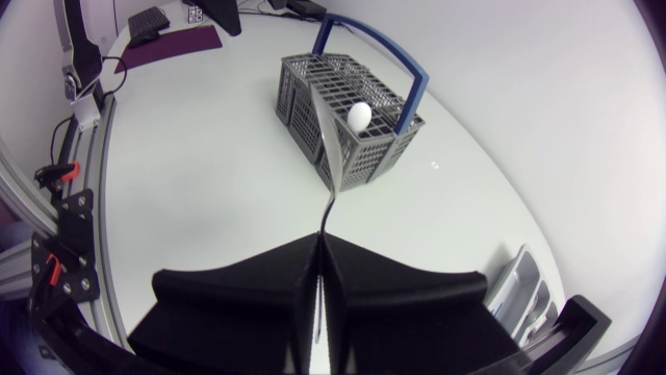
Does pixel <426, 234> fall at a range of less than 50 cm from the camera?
Yes
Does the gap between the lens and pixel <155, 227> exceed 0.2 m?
Yes
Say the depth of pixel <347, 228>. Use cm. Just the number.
33.5
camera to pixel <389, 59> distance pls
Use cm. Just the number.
79.0
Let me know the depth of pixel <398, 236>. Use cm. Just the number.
34.6
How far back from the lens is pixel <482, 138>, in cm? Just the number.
59.4
